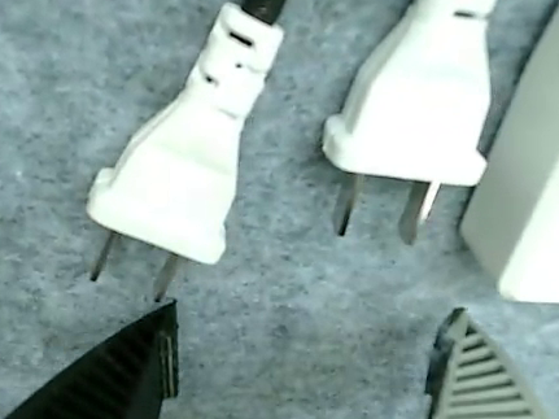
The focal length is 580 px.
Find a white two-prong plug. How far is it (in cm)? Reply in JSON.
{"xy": [409, 123], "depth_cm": 8.5}
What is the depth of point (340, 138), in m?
0.090
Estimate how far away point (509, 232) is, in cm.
9.3
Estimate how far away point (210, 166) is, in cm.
9.2
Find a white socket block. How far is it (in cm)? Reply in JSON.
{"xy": [544, 217], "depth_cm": 8.6}
